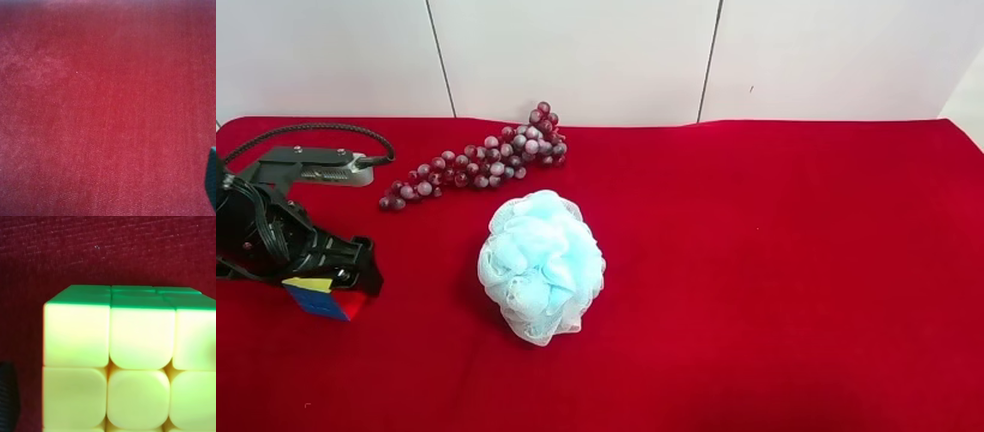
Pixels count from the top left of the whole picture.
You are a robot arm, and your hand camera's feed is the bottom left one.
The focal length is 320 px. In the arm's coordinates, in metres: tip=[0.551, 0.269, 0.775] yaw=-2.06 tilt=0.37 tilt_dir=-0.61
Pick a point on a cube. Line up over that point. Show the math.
Cube: at (139, 362)
Where the gripper would land: (150, 380)
Error right in the picture ≈ -0.004 m
Error up in the picture ≈ 0.010 m
Picture right, in the arm's axes = (cos(yaw), sin(yaw)) = (cos(-2.06), sin(-2.06)) = (-0.470, -0.883)
Picture up, in the arm's axes = (-sin(yaw), cos(yaw)) = (0.883, -0.470)
Move = error right × picture right + error up × picture up = -0.004 × (-0.470, -0.883) + 0.010 × (0.883, -0.470) = (0.011, -0.001) m
Goal = tip + move = (0.551, 0.269) + (0.011, -0.001) = (0.562, 0.268) m
Distance to move = √(0.011² + (-0.001)²) = 0.011 m
Lined up before moving (within 0.02 m)? 0.011 < 0.02, so yes
